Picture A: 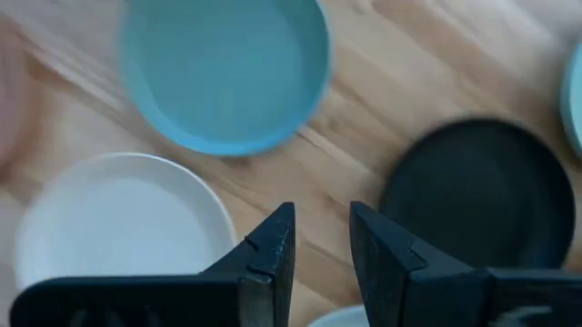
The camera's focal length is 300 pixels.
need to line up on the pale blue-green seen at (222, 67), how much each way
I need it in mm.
80 to the left; 43 up
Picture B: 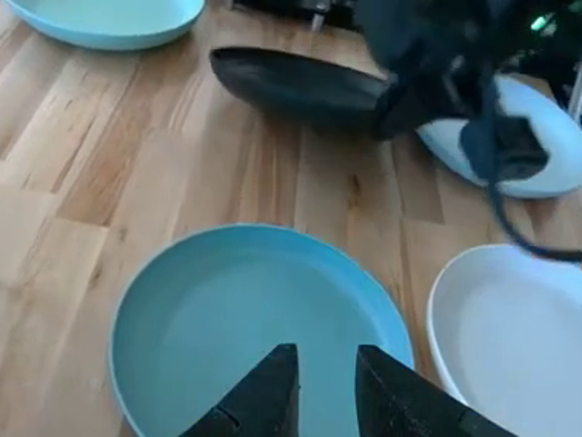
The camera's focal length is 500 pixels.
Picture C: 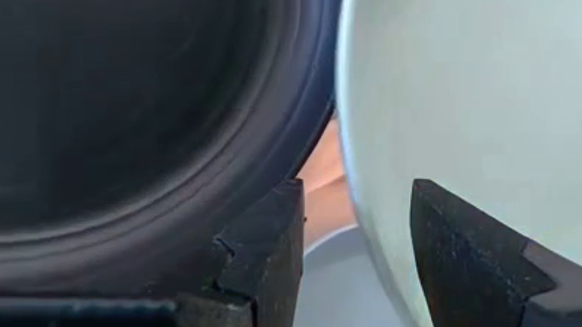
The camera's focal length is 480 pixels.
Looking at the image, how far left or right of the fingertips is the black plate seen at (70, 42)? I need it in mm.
88 to the left
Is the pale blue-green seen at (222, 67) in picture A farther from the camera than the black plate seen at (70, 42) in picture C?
yes
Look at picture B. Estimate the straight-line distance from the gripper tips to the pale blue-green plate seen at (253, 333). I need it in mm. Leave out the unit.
221
